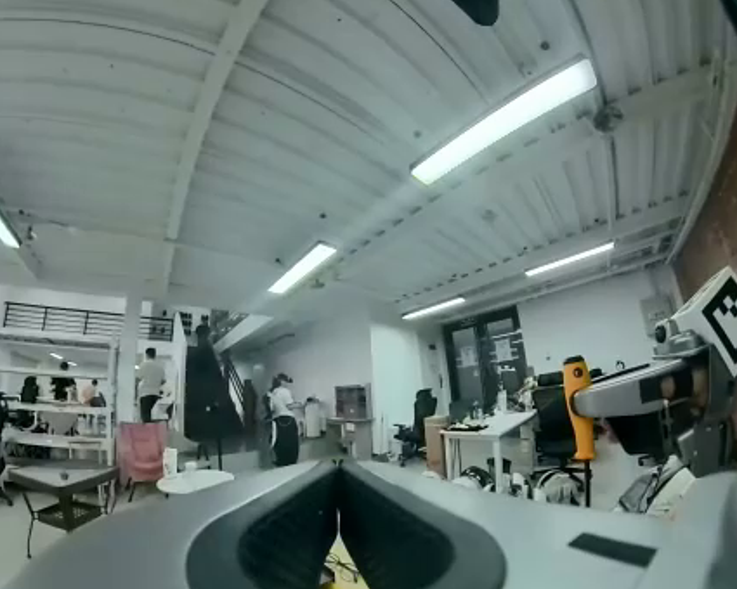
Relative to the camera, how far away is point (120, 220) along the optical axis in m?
1.983

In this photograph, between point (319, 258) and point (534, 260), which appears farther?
point (534, 260)

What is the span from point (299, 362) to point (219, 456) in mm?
2928

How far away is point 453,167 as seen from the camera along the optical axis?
1.664 meters

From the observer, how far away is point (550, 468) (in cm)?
249.2

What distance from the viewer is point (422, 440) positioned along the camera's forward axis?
379.5cm

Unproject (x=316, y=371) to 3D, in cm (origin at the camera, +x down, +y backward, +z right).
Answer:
(159.9, -520.6, -106.7)

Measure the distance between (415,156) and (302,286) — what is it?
267.0 centimetres

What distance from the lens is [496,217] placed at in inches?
115.33

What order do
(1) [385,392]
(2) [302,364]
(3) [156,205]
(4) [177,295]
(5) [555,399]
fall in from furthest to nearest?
(2) [302,364]
(1) [385,392]
(4) [177,295]
(5) [555,399]
(3) [156,205]

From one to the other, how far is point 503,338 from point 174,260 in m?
6.243

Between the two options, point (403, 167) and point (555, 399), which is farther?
point (555, 399)

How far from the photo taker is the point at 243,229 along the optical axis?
261.4 cm

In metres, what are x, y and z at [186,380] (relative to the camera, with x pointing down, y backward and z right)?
(1.765, -4.612, -3.876)

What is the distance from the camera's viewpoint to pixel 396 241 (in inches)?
114.27

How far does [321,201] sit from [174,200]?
4.222 ft

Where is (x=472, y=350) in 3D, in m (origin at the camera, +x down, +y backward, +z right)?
(1.245, -5.824, 2.406)

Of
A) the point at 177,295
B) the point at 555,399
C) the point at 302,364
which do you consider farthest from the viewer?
the point at 302,364

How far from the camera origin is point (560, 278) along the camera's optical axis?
476.6 cm

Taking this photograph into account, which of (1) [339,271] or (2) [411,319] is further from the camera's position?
(2) [411,319]

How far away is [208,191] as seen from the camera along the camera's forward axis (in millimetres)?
2010

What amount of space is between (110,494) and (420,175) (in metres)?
4.338

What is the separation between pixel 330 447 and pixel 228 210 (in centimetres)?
442.5
